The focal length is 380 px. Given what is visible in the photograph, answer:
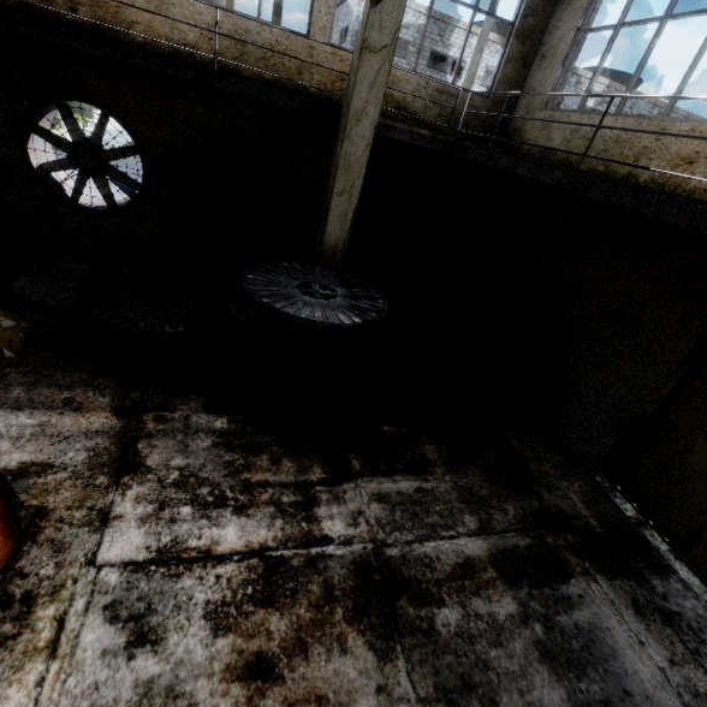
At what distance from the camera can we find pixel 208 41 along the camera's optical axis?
706 cm

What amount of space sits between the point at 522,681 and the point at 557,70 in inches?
393

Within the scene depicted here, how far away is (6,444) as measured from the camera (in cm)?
431

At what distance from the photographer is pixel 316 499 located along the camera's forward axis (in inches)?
184

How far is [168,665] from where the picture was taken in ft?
9.97

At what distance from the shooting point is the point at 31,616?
3.09 metres

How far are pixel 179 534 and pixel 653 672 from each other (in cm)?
505

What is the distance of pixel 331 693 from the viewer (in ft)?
10.3

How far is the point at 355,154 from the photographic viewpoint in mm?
5823

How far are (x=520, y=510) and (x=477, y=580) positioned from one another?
142 cm

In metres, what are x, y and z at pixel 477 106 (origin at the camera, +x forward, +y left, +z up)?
(8.68, -2.77, 5.50)

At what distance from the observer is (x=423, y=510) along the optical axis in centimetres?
493

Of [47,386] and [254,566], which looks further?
[47,386]

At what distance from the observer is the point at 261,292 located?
5.07m

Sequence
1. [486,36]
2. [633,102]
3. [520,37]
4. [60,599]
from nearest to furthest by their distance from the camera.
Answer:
[60,599]
[520,37]
[486,36]
[633,102]

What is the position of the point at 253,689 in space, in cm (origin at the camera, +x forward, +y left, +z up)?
(304, 81, -270)

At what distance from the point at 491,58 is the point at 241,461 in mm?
34253

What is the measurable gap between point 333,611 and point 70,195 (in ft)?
30.5

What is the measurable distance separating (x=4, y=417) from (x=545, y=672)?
21.4 feet

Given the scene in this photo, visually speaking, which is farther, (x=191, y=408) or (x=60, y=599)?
(x=191, y=408)

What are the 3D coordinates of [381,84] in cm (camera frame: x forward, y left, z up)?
(541, -39, 373)

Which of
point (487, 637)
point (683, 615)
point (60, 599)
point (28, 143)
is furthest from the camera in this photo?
point (28, 143)

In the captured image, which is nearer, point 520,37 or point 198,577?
point 198,577
